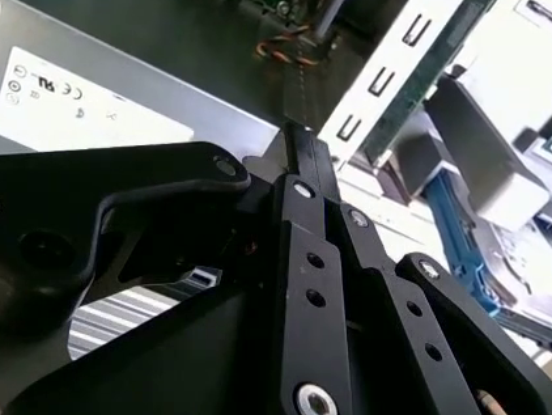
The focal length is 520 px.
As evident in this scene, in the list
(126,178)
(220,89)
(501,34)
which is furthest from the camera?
(501,34)

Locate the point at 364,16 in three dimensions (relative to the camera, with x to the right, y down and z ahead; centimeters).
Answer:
(3.4, -7.2, 19.1)

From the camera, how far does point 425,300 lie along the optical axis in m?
0.100

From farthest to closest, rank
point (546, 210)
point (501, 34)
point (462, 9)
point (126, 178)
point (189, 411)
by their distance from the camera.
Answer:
point (546, 210) > point (501, 34) > point (462, 9) > point (126, 178) > point (189, 411)

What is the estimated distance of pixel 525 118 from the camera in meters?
0.375

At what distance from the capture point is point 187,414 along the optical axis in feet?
0.208

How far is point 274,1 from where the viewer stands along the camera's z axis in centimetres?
32.2

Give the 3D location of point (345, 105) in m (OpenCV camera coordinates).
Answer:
(0.027, -0.039, 0.194)

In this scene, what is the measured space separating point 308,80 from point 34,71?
136 mm

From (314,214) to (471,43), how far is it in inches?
8.17

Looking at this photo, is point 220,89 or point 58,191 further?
point 220,89

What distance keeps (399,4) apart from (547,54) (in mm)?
221

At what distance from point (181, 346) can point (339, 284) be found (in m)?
0.030

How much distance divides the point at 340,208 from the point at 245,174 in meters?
0.025

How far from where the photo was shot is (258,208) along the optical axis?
0.113 metres

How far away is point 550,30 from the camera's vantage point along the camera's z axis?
33.6cm

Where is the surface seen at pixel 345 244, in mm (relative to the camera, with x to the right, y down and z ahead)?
(15, 8, 113)

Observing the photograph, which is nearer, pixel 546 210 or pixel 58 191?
pixel 58 191

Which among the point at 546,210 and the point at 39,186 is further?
the point at 546,210

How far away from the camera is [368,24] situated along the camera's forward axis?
0.192m

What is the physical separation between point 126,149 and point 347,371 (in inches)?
2.28

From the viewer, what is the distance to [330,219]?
4.85 inches

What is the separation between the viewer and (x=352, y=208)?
0.127 meters
